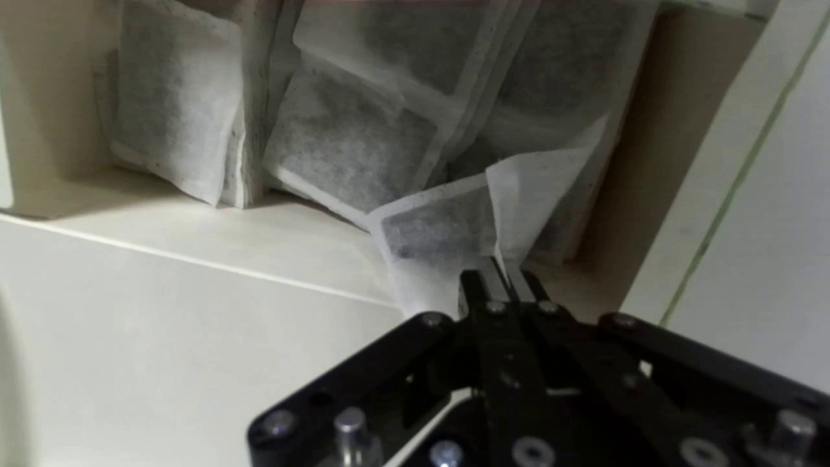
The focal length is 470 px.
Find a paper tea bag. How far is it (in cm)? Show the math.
Location: (433, 229)
Edge pixels: (388, 271), (495, 236)
Size in the image = √((495 - 388)² + (271 - 236)²) = 113 px
Real size ≈ 4.3 cm
Distance from the camera = focal length × real size / size in the image = 470 × 4.3 / 113 = 17.9 cm
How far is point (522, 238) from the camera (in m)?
0.171
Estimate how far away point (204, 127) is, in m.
0.196
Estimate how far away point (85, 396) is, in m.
0.184
